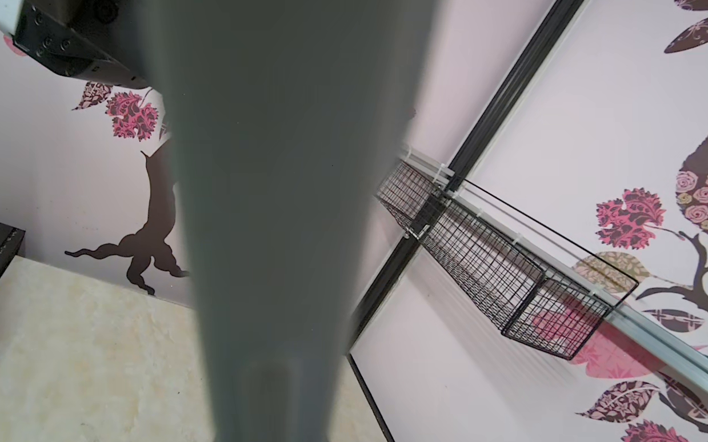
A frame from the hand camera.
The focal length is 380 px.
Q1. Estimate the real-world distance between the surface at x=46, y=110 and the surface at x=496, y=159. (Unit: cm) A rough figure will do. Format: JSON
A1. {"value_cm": 84}

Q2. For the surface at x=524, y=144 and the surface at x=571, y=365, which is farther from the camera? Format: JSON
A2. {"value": "surface at x=524, y=144"}

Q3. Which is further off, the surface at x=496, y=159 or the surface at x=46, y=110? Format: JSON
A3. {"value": "surface at x=496, y=159"}

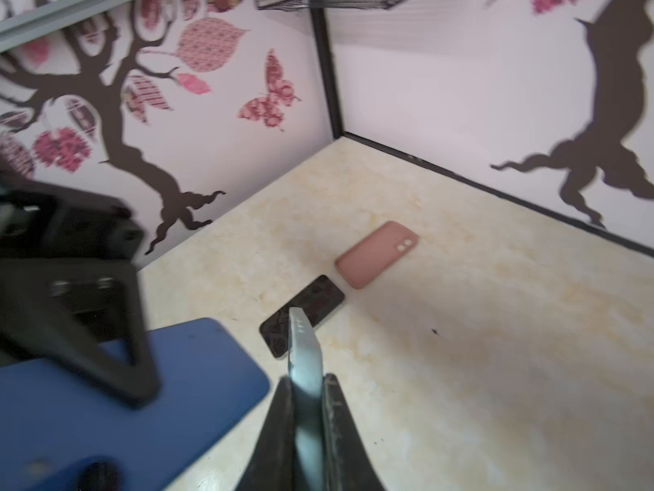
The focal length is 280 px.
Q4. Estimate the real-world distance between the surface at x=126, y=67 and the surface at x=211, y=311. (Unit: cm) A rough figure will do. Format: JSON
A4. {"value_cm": 48}

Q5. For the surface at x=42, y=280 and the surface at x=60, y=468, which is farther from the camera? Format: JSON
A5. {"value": "surface at x=42, y=280"}

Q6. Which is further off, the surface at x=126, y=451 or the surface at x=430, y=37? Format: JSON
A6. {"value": "surface at x=430, y=37"}

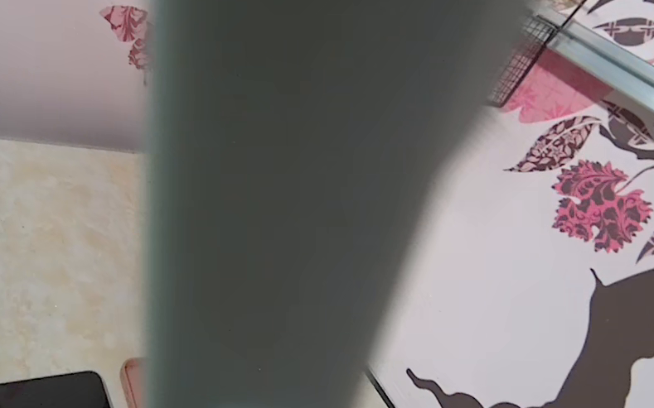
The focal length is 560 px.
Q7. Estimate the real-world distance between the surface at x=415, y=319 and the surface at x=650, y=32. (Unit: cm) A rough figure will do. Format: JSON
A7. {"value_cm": 38}

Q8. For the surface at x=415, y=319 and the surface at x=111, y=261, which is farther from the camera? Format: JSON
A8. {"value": "surface at x=415, y=319"}

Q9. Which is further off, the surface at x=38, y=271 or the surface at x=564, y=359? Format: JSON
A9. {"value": "surface at x=564, y=359"}

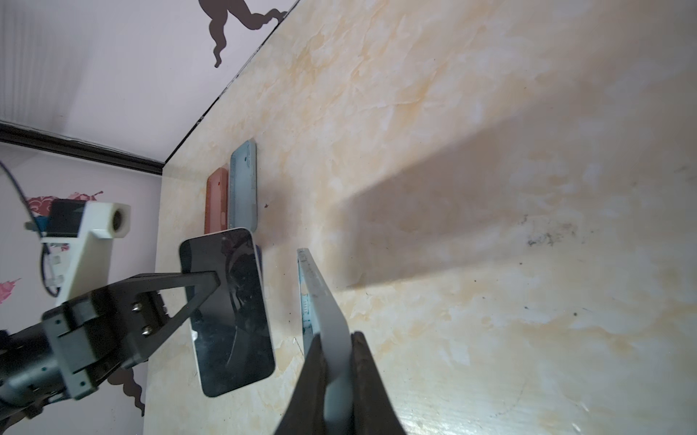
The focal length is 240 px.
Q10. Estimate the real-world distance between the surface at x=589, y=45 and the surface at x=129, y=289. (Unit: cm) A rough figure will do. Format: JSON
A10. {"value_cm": 38}

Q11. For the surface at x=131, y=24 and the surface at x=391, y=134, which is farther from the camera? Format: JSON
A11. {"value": "surface at x=131, y=24"}

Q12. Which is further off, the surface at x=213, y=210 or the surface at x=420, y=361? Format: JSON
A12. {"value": "surface at x=213, y=210"}

